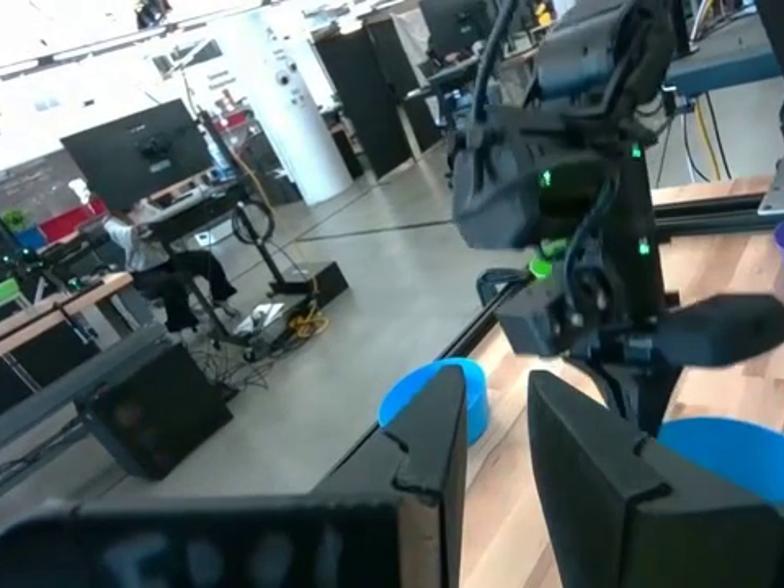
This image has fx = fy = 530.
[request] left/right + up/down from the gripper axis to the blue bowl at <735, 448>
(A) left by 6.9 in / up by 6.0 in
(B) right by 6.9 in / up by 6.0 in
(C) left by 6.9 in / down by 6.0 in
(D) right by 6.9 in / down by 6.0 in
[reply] (D)
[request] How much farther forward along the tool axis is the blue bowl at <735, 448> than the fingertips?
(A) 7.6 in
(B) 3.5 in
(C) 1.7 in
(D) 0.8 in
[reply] (A)
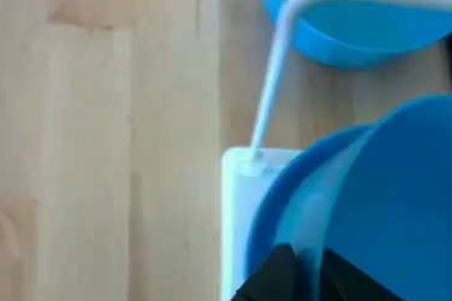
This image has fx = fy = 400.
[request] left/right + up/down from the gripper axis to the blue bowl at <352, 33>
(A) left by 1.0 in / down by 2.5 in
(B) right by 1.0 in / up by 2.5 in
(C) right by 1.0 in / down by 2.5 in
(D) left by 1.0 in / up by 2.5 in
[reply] (B)
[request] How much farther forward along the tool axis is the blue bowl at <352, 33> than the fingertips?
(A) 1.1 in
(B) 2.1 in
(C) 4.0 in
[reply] (C)
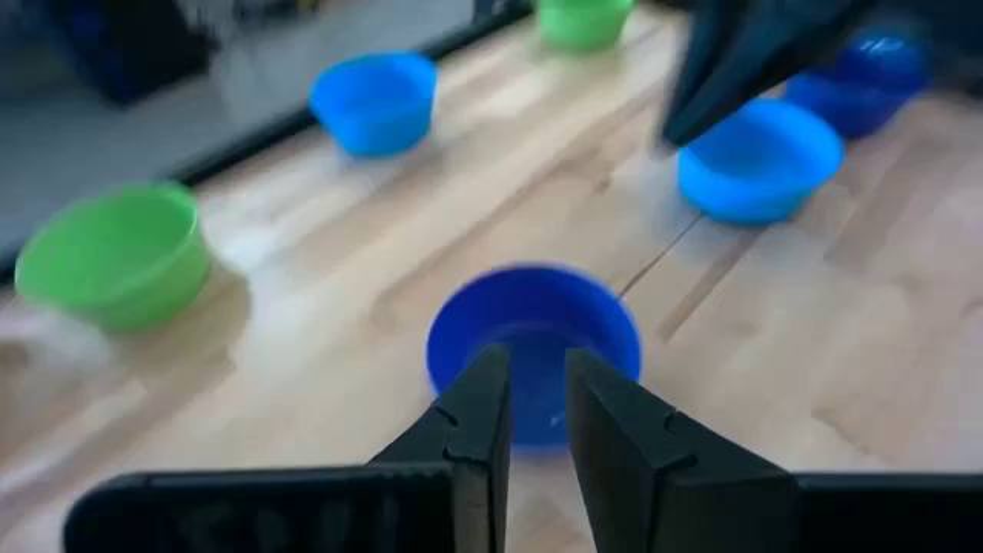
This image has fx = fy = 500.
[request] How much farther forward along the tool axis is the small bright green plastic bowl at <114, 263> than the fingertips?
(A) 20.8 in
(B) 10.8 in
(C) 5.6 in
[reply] (B)
